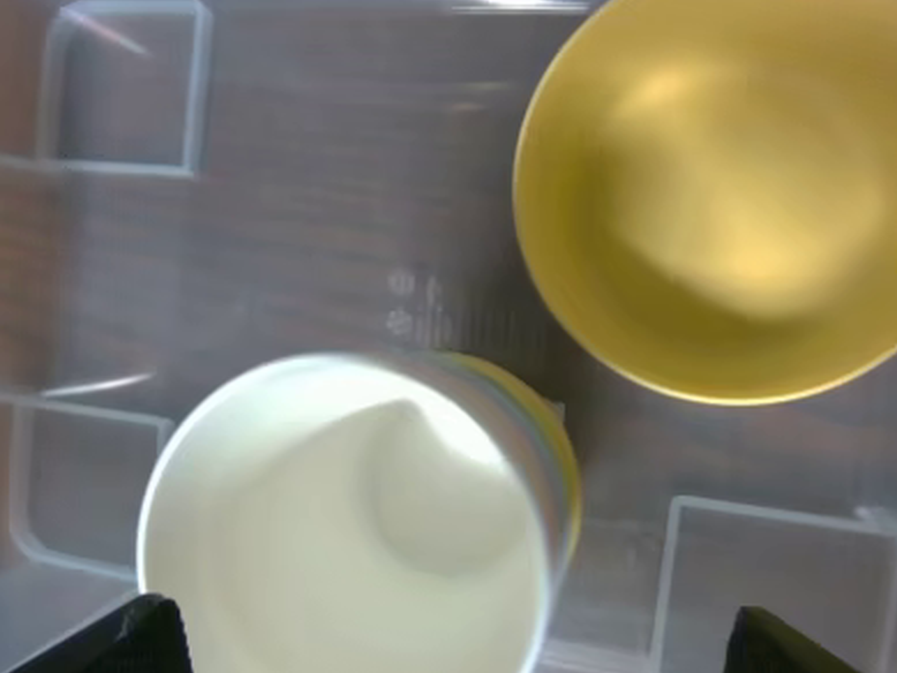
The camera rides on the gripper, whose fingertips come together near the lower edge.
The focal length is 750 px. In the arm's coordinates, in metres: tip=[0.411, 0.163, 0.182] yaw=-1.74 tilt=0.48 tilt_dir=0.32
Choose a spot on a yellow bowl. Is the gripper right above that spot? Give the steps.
Yellow bowl: pixel (757, 164)
Where the gripper would land: (568, 484)
Error right in the image: about 0.060 m
Error up in the image: about 0.105 m
Image right, in the arm's axes = (cos(yaw), sin(yaw)) = (cos(-1.74), sin(-1.74)) = (-0.168, -0.986)
Image up, in the arm's axes = (-sin(yaw), cos(yaw)) = (0.986, -0.168)
Move = error right * image right + error up * image up = 0.060 * (-0.168, -0.986) + 0.105 * (0.986, -0.168) = (0.093, -0.077) m
Goal = tip + move = (0.411, 0.163) + (0.093, -0.077) = (0.504, 0.086) m
Length of the move = sqrt(0.093^2 + (-0.077)^2) = 0.121 m
Lined up (within 0.02 m)? 0.121 >= 0.02, so no
